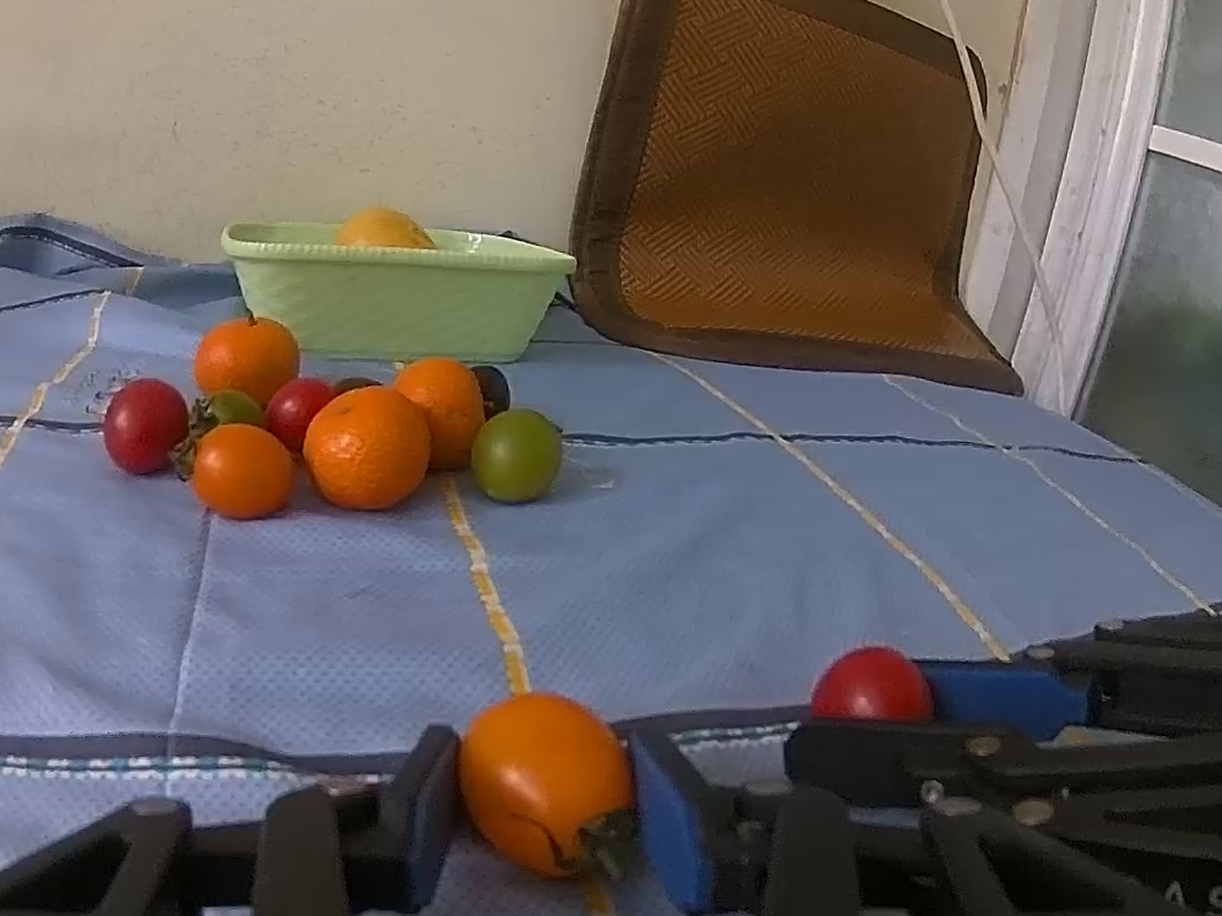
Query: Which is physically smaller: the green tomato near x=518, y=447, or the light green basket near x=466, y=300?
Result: The green tomato.
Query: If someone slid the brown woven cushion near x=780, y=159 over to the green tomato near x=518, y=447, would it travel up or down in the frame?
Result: Down.
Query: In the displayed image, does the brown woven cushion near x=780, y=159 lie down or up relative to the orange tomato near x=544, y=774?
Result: Up.
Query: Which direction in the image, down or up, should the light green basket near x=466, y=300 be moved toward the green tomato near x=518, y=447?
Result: Down.
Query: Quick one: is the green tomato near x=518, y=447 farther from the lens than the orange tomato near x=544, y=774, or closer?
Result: Farther.
